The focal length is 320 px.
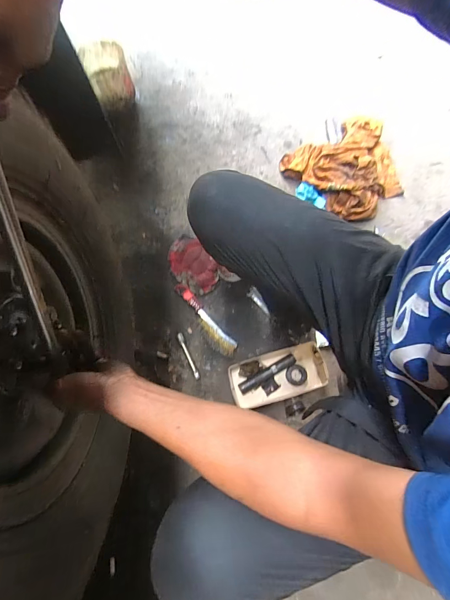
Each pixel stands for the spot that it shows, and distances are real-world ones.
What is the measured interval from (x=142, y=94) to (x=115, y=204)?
1.461 feet

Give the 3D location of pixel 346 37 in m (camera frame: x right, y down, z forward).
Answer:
(0.379, -0.818, 0.995)

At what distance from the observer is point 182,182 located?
98.0 centimetres

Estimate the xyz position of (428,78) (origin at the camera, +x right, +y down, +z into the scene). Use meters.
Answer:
(0.673, -0.733, 1.055)

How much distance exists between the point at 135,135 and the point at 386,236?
84.2cm

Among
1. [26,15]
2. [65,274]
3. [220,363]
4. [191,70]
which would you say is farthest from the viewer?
[191,70]

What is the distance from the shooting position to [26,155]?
42.1 centimetres

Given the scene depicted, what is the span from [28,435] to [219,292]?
536 millimetres

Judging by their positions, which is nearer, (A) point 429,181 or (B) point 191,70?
(A) point 429,181

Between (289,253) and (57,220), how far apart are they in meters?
0.373

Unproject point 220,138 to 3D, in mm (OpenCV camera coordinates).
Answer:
(-15, -522, 1032)

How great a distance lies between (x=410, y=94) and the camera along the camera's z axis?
1.118 meters

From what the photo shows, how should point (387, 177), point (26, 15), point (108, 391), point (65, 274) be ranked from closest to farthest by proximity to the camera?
1. point (26, 15)
2. point (108, 391)
3. point (65, 274)
4. point (387, 177)

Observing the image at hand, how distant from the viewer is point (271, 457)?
0.989 ft

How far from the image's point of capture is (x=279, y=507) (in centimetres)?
28.3

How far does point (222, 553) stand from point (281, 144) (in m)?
1.026

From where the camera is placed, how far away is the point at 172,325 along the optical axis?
84.6 cm

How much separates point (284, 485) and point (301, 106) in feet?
4.016

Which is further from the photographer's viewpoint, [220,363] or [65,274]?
[220,363]

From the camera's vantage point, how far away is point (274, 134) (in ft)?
3.303

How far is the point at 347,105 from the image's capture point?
3.878 ft

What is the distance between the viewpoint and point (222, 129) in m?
1.035

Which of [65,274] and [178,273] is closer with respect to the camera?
[65,274]
